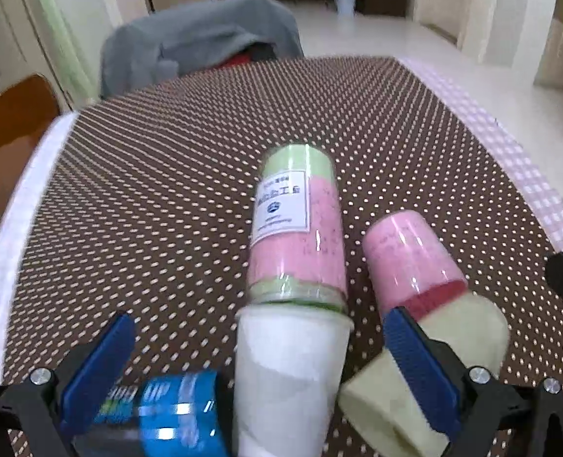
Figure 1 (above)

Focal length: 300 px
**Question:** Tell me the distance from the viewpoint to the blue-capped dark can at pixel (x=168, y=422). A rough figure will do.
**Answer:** 5 inches

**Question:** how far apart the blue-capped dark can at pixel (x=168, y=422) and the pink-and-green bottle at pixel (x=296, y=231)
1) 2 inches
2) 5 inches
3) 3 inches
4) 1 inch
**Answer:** 2)

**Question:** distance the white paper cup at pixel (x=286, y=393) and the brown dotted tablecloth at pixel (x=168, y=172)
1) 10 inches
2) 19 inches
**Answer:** 1)

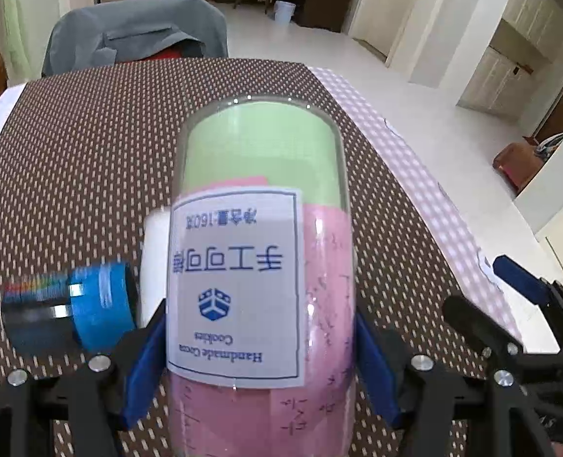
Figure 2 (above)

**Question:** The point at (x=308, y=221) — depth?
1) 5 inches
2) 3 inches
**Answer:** 2)

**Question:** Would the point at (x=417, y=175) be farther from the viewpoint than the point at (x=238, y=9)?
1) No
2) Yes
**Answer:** 1)

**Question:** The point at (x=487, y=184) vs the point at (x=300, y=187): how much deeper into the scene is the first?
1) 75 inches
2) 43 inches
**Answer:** 1)

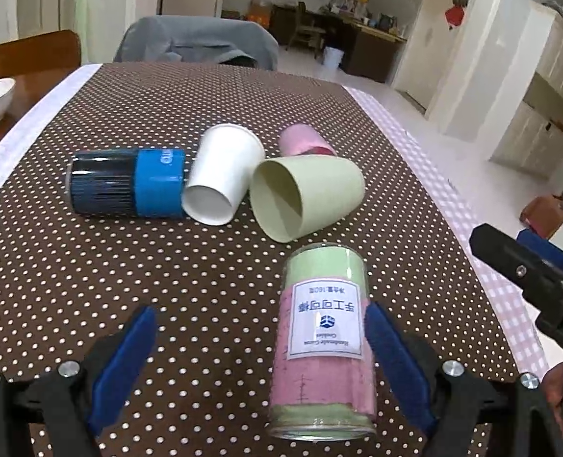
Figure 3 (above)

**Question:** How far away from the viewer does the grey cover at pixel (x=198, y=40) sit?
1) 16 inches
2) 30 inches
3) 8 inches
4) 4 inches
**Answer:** 2)

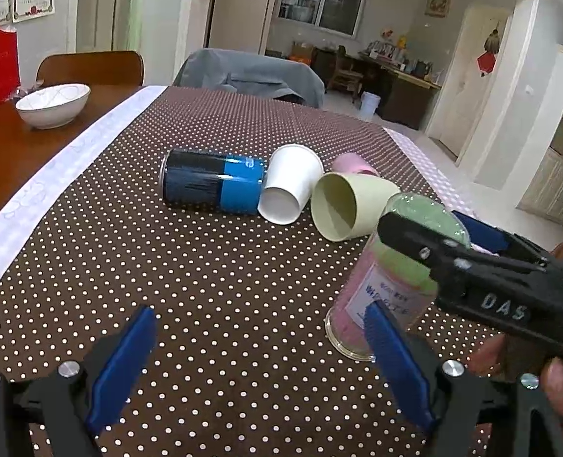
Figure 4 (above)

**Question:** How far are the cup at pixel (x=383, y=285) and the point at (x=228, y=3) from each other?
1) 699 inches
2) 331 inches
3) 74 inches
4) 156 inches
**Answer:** 4)

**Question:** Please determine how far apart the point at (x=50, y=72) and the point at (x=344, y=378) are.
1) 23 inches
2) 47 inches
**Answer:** 2)

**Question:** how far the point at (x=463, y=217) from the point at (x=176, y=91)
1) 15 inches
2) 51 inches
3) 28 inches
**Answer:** 3)

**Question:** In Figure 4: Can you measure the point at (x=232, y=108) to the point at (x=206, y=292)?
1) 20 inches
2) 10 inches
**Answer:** 1)

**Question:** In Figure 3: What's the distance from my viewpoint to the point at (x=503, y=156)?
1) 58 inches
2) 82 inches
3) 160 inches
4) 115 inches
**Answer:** 4)

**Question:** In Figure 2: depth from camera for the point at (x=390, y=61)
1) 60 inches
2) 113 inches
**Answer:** 2)

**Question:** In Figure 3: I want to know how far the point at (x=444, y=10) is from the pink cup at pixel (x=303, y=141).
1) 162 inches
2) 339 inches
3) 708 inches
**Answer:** 1)

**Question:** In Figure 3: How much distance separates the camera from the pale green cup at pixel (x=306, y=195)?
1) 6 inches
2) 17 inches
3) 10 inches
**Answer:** 3)

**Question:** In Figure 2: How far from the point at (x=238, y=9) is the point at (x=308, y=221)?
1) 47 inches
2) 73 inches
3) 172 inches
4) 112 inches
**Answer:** 3)

